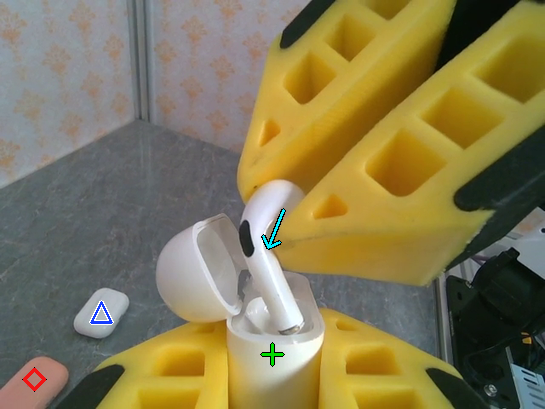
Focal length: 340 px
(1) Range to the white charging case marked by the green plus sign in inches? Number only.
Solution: 2.5
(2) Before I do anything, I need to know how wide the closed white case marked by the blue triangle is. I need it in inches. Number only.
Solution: 1.7
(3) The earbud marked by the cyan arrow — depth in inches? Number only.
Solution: 2.7
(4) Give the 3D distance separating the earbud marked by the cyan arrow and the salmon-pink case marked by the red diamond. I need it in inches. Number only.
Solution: 14.5
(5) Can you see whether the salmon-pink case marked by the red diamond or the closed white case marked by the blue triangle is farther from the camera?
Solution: closed white case
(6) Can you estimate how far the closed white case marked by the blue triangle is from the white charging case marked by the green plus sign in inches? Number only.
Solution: 15.1
